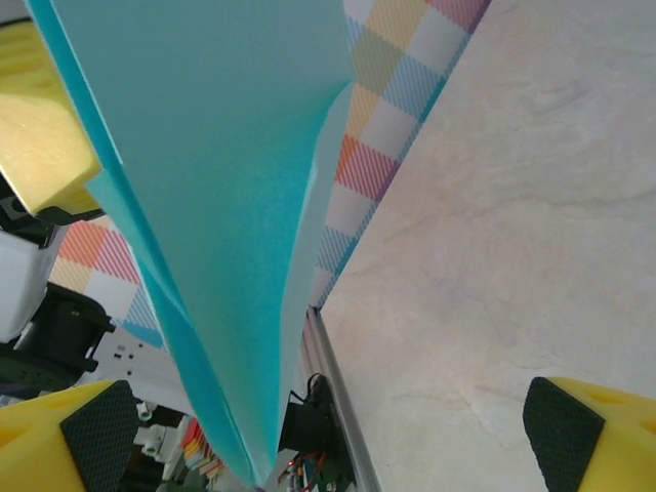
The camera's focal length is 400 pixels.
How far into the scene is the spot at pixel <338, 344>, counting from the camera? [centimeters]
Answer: 67
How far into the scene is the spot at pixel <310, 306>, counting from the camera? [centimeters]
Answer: 87
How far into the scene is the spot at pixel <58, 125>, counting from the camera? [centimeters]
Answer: 9
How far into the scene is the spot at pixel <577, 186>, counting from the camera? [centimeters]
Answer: 36
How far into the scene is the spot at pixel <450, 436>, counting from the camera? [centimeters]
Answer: 39
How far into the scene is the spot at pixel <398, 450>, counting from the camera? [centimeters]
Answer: 44
